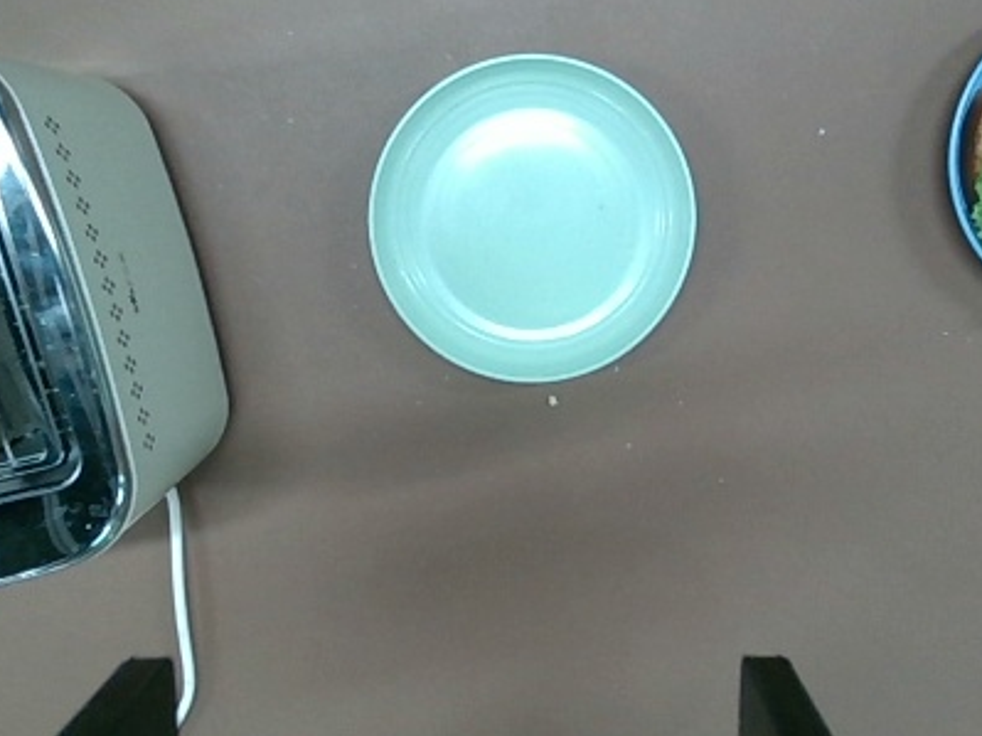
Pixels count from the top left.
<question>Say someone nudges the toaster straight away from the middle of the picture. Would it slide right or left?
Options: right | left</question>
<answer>left</answer>
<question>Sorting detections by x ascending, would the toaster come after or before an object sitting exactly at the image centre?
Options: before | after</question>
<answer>before</answer>
